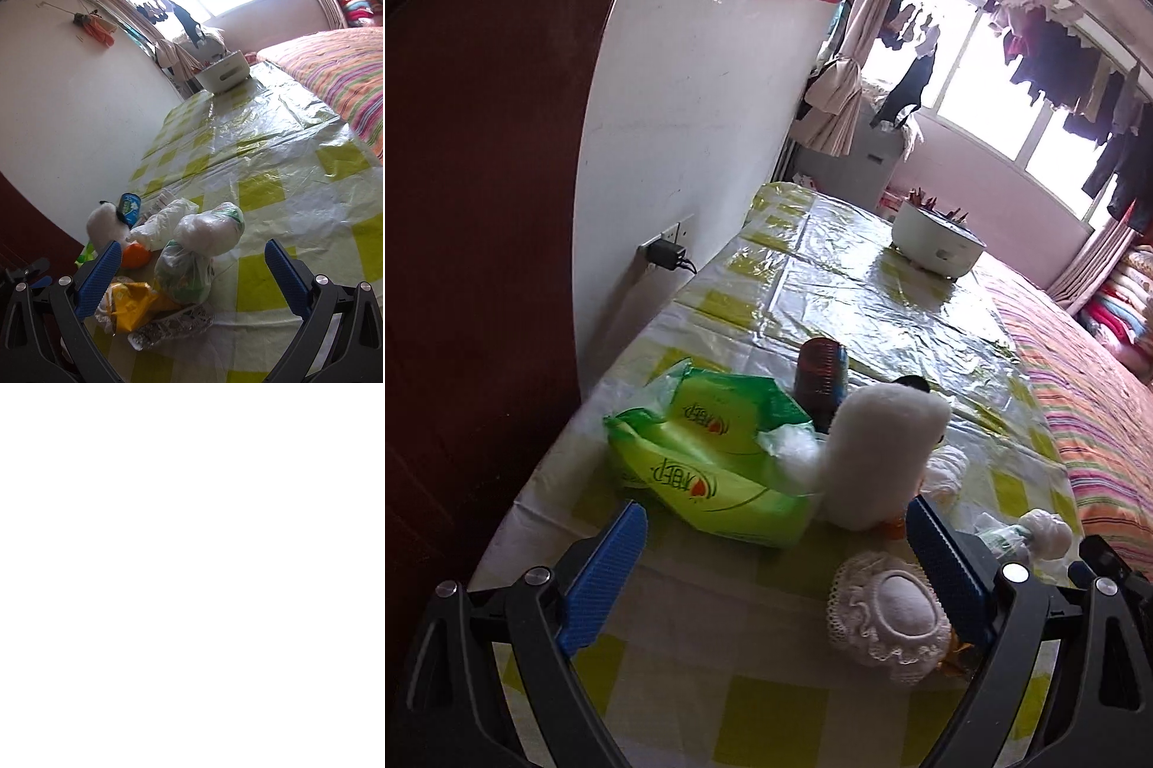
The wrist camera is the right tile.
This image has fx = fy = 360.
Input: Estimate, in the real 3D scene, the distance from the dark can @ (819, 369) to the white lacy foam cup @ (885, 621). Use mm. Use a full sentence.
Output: The direct distance between the dark can @ (819, 369) and the white lacy foam cup @ (885, 621) works out to 185mm.
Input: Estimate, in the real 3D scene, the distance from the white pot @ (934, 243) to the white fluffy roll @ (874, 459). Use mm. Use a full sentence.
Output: The direct distance between the white pot @ (934, 243) and the white fluffy roll @ (874, 459) works out to 633mm.
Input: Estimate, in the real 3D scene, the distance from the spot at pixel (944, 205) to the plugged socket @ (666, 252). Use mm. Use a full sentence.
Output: The direct distance between the spot at pixel (944, 205) and the plugged socket @ (666, 252) works out to 2430mm.
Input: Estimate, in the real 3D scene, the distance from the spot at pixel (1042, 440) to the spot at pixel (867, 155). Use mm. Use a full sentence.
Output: The direct distance between the spot at pixel (1042, 440) and the spot at pixel (867, 155) works out to 1910mm.
